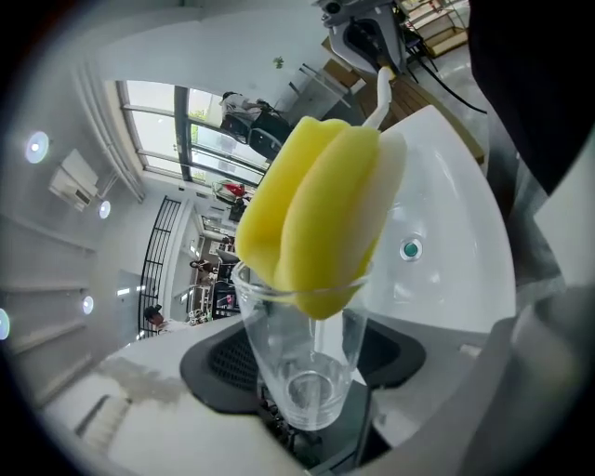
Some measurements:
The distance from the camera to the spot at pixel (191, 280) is 5.38m.
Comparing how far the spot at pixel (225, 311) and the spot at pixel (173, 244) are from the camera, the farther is the spot at pixel (173, 244).
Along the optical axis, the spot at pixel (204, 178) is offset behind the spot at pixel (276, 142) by 2.52m.
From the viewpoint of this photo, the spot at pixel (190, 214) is 4.56m away.
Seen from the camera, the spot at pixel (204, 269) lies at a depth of 3.84m.
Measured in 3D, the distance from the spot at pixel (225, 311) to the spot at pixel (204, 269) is 2.82m.
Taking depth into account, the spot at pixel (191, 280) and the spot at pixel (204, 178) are 4.57m apart.
